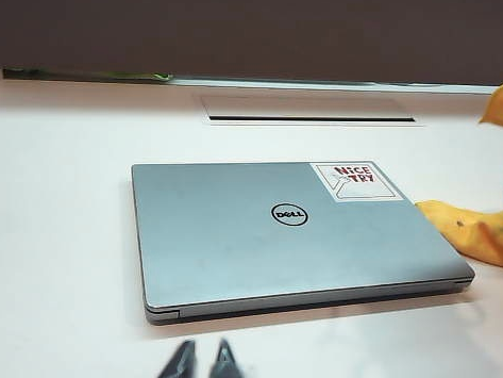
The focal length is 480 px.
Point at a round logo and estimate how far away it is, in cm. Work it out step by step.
Location: (285, 213)
Opposite edges: (271, 214), (307, 214)
Size in pixels = 307 − 271 = 36 px
Physical size ≈ 4.1 cm
Depth = focal length × physical size ÷ size in pixels = 480 × 4.1 ÷ 36 = 54.7 cm
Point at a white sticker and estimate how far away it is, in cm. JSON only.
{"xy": [352, 181], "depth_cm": 60.5}
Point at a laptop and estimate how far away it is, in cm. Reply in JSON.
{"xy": [240, 239], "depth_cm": 47.8}
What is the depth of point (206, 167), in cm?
58.5
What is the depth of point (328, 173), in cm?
61.5
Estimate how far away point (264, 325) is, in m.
0.416
